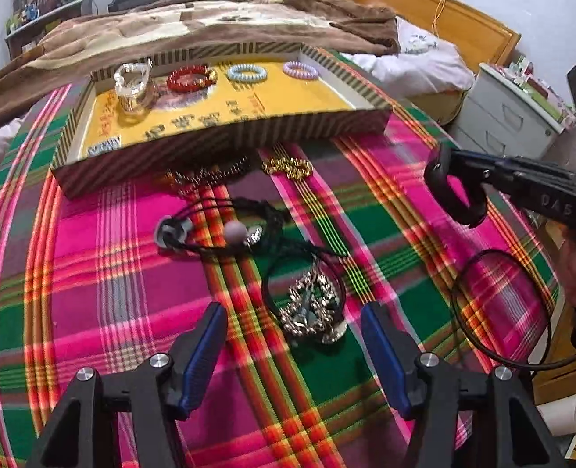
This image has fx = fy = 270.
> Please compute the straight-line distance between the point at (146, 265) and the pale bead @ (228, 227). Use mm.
around 58 millimeters
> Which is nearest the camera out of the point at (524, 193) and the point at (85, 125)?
the point at (524, 193)
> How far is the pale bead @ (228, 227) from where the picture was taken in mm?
around 160 millimeters
